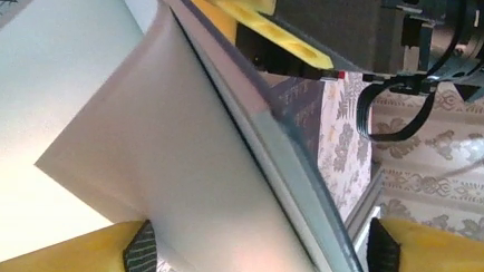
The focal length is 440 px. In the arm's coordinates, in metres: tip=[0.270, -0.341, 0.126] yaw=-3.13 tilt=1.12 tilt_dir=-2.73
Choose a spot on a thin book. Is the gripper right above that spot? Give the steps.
Thin book: at (115, 103)
Going straight down, the gripper lands at: (227, 232)
Error right in the picture ≈ -0.015 m
Error up in the picture ≈ 0.030 m
Picture right, in the arm's axes = (cos(yaw), sin(yaw)) = (cos(-3.13), sin(-3.13)) = (-1.000, -0.012)
Picture up, in the arm's axes = (-sin(yaw), cos(yaw)) = (0.012, -1.000)
Move = error right * picture right + error up * picture up = -0.015 * (-1.000, -0.012) + 0.030 * (0.012, -1.000) = (0.015, -0.030) m
Goal = tip + move = (0.270, -0.341) + (0.015, -0.030) = (0.285, -0.371) m
Distance to move = sqrt(0.015^2 + (-0.030)^2) = 0.034 m
Lined up (within 0.02 m)? 0.034 >= 0.02, so no
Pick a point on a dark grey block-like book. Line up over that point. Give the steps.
Dark grey block-like book: at (301, 161)
Going straight down, the gripper lands at: (227, 232)
Error right in the picture ≈ -0.005 m, after correcting for the viewing angle (in raw pixels, the point is right of the landing spot)
Error up in the picture ≈ 0.020 m
Picture right, in the arm's axes = (cos(yaw), sin(yaw)) = (cos(-3.13), sin(-3.13)) = (-1.000, -0.012)
Picture up, in the arm's axes = (-sin(yaw), cos(yaw)) = (0.012, -1.000)
Move = error right * picture right + error up * picture up = -0.005 * (-1.000, -0.012) + 0.020 * (0.012, -1.000) = (0.005, -0.020) m
Goal = tip + move = (0.270, -0.341) + (0.005, -0.020) = (0.275, -0.361) m
Distance to move = sqrt(0.005^2 + (-0.020)^2) = 0.021 m
Lined up already (within 0.02 m)? 0.021 >= 0.02, so no
